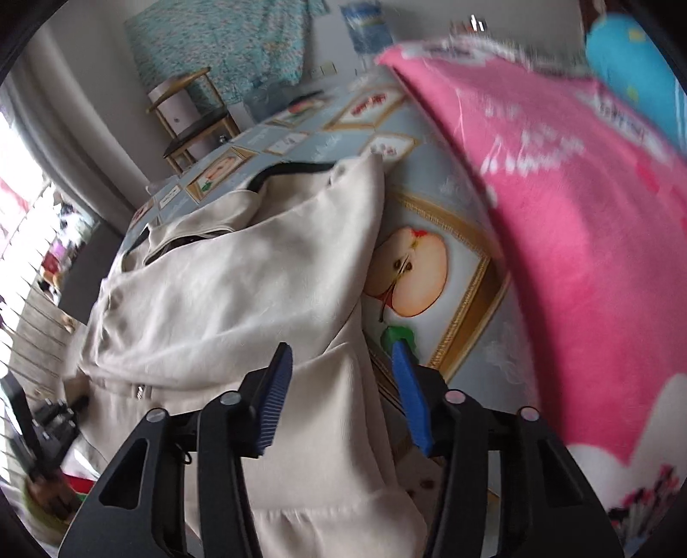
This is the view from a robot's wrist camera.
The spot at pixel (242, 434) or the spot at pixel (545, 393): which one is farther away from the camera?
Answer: the spot at pixel (545, 393)
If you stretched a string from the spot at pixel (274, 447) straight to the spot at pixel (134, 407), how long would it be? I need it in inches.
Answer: ~6.9 inches
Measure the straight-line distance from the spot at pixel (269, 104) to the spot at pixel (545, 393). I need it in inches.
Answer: ~72.6 inches
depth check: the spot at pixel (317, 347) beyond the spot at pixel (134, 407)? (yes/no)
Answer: no
